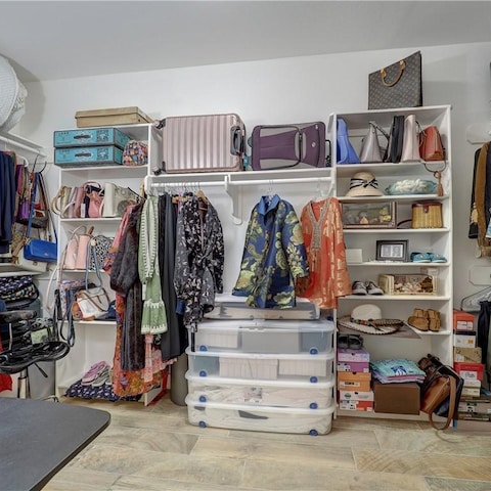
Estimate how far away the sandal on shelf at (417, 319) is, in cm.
208.6
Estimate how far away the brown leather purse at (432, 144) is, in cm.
197.4
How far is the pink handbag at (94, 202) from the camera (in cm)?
233.4
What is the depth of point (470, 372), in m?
1.901
